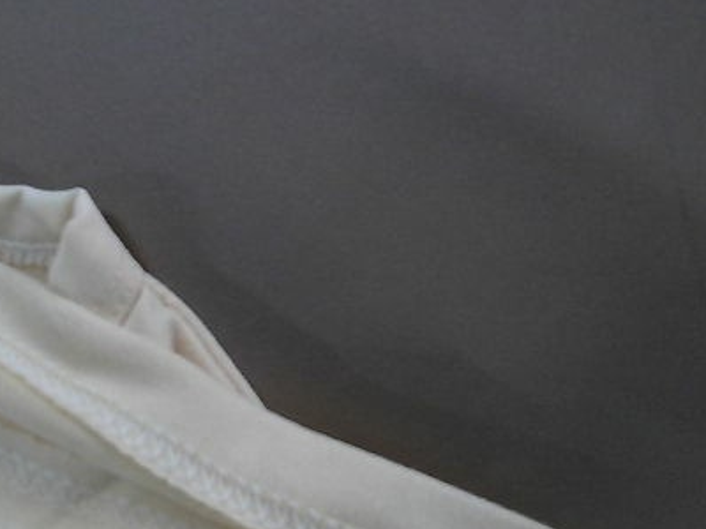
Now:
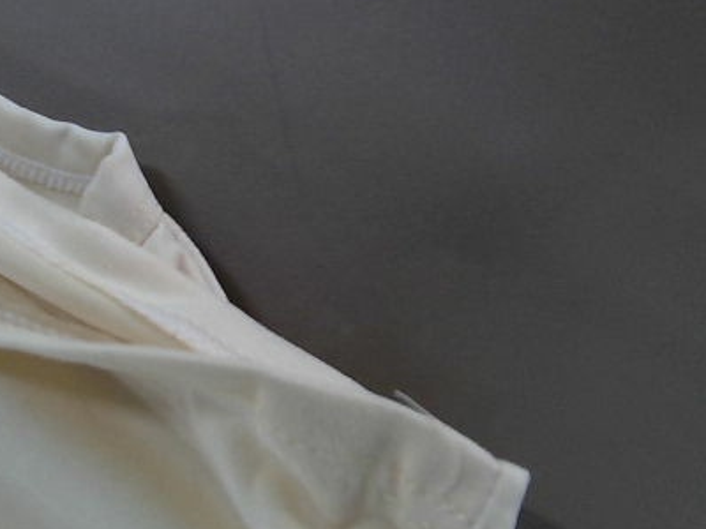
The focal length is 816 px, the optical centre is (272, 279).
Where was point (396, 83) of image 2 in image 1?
out of view
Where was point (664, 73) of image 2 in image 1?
out of view
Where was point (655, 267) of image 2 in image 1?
out of view
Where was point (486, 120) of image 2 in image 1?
out of view
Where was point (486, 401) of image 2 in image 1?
out of view
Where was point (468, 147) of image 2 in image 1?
out of view
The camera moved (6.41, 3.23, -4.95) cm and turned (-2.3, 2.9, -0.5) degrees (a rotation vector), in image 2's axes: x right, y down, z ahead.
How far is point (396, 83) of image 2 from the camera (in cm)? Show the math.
Match in image 1: out of view, so can't triangulate
Depth ≈ 19.2 cm
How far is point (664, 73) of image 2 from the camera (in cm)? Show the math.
Match in image 1: out of view, so can't triangulate
Depth ≈ 18.1 cm
